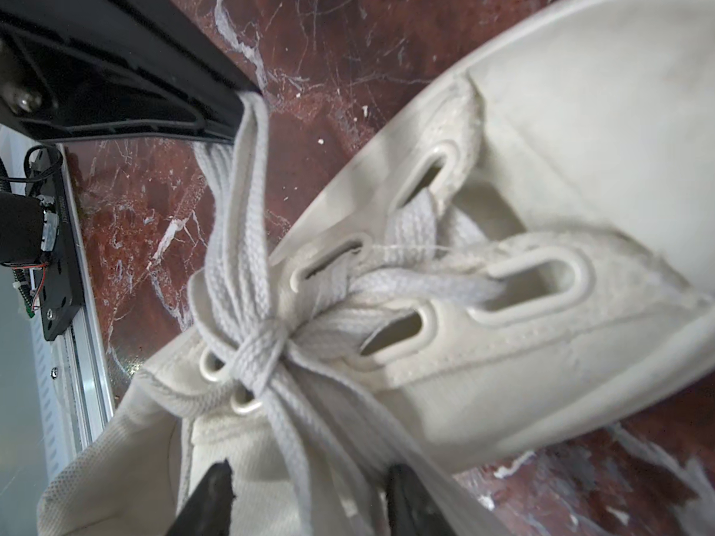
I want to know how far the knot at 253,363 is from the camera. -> The camera is separated from the knot at 253,363 by 8.9 cm.
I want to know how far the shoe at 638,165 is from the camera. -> The camera is separated from the shoe at 638,165 by 7.3 cm.
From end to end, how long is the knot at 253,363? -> The estimated length of the knot at 253,363 is 1.6 cm.
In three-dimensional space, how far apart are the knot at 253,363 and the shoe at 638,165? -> The vector from the knot at 253,363 to the shoe at 638,165 has a length of 8.4 cm.
